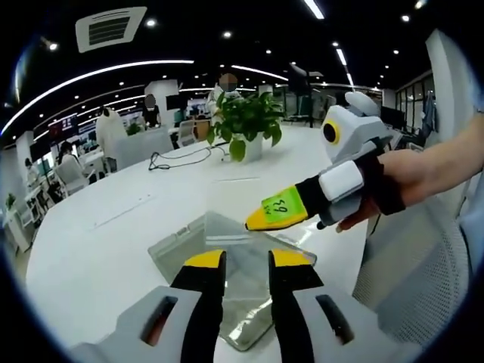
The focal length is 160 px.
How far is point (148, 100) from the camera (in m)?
2.908
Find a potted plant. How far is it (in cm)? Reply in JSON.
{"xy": [251, 117], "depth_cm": 58.4}
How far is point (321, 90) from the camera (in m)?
4.330
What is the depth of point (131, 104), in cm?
411.8
